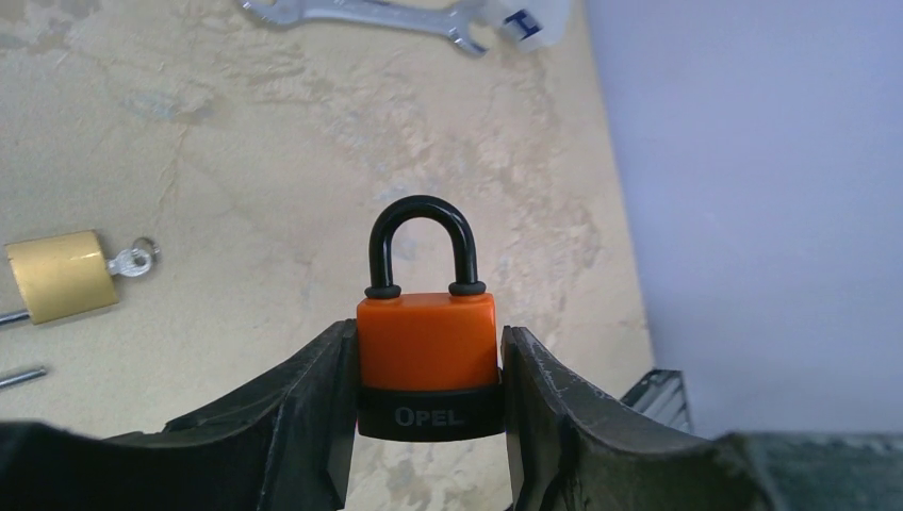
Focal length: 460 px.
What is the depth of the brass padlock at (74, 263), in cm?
21.0
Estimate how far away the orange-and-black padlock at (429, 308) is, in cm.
12.8
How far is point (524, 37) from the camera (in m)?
0.43
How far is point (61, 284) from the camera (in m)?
0.20
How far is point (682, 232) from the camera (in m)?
0.59
